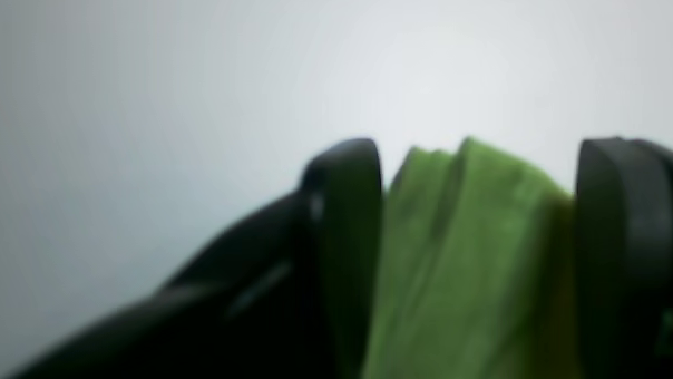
Query: The surface at (280, 0) — depth in centimetres?
Result: 16.0
Query: Where along the depth axis is the surface at (265, 42), counting from the camera in centimetres?
Result: 15.6
Query: From this vantage point, how far off is the surface at (314, 114) in centimetres?
Result: 14.9
